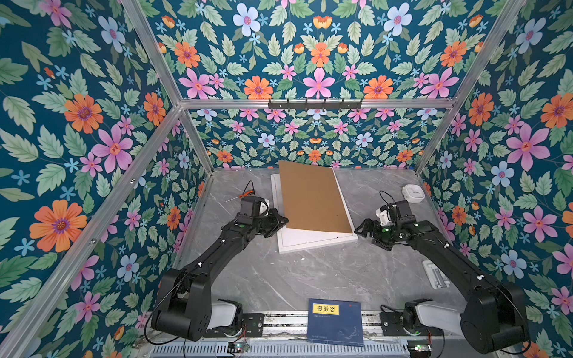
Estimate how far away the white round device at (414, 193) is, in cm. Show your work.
Real span ≈ 11.7 cm
Endpoints: (402, 193), (425, 193)
Span in pixels = 425 − 402 = 23 px
Focal length ≈ 220 px
Depth = focal length × real span / span in pixels = 220 × 11.7 / 23 = 111.9 cm
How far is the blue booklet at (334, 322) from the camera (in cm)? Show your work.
Real span ≈ 18.9 cm
Endpoints: (307, 320), (362, 324)
Span in pixels = √((362 − 307)² + (324 − 320)²) = 55 px
Depth = focal length × real span / span in pixels = 220 × 18.9 / 55 = 75.6 cm
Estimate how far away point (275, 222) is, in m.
0.754
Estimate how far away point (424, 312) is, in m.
0.632
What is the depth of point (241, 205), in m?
0.680
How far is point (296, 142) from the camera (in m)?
1.124
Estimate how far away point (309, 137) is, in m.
1.103
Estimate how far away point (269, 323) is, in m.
0.759
